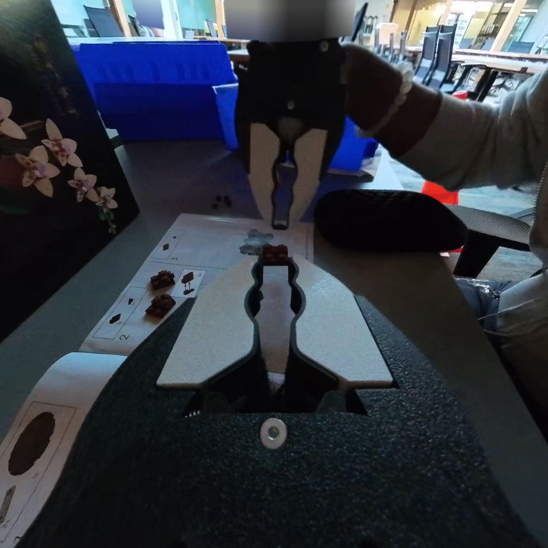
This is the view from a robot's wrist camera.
Query: Between the surface at column 103, row 290 and the surface at column 54, row 182, how far is it in centimetres? A rough figure will do. Say it as you would aloud.
Result: ten centimetres
Query: Please verify whether the lens is less than 20 centimetres from the surface at column 239, row 318.
Result: yes
Query: Camera-to-surface at column 180, row 219 range in centimetres? A rough figure will do. Say it as you would aloud.
Result: thirty centimetres
Query: The surface at column 480, row 114 is how far from the camera in centimetres? A rough figure will do. Say it as you would aloud.
Result: twenty-seven centimetres
Query: Which is closer to the camera if you compare the surface at column 103, row 290 and the surface at column 522, row 71?
Result: the surface at column 103, row 290
